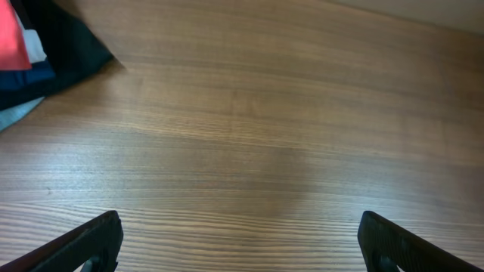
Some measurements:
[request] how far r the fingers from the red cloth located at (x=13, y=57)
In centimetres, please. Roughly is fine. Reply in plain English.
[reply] 35 cm away.
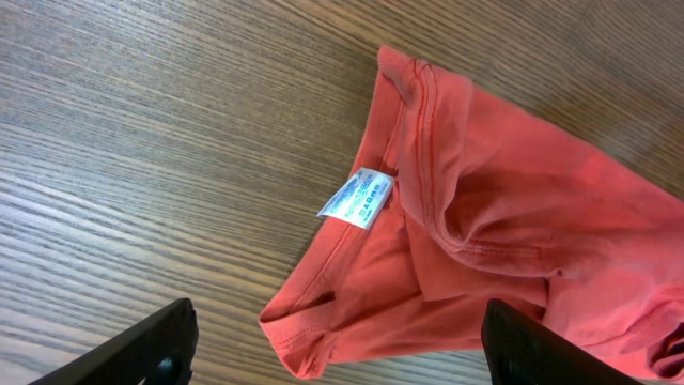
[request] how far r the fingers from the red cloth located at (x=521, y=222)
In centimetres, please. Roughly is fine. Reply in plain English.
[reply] 15 cm away.
